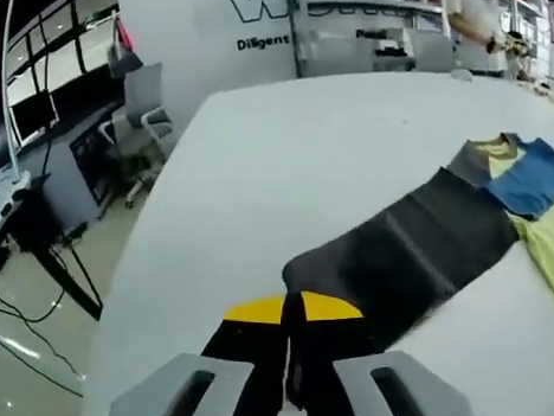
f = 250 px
Estimate depth: the white worktop at pixel (292, 160). I need it in feet.
1.2 ft
Estimate depth: the dark grey sleeve at pixel (411, 255). I need it in feet.
0.7 ft
Estimate depth: the point at (265, 45). I need it in feet.
7.1 ft
